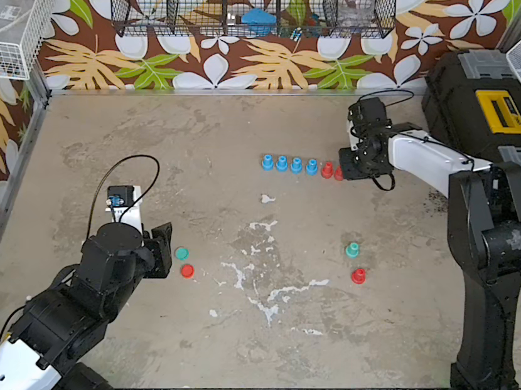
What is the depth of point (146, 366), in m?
0.816
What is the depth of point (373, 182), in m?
0.916
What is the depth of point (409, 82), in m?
1.254
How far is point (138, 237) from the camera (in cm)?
57.4
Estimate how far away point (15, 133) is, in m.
1.152
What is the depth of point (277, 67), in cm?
121.3
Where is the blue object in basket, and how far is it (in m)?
(258, 21), 0.964 m
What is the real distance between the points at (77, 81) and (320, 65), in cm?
65.9
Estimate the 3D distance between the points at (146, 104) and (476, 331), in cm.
89.2
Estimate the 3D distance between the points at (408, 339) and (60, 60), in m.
1.023
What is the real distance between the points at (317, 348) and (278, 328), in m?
0.077
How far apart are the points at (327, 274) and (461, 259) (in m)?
0.365
